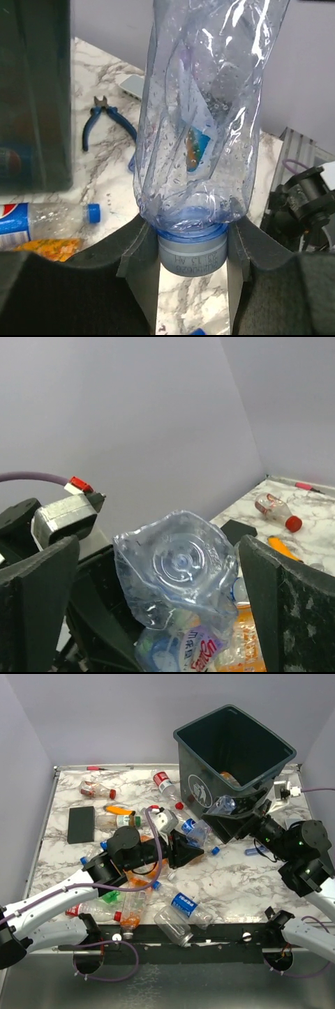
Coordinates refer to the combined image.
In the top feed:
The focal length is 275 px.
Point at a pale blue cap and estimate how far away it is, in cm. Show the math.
Location: (191, 255)
Opposite edges: (159, 255), (226, 248)
Size in pixels = √((226 − 159)² + (255 − 248)²) = 67 px
Actual size ≈ 2.7 cm
Depth = focal length × actual size ÷ size in pixels = 275 × 2.7 ÷ 67 = 11.1 cm
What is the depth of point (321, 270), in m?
0.033
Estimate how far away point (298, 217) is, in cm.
44.2
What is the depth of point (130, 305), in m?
0.079
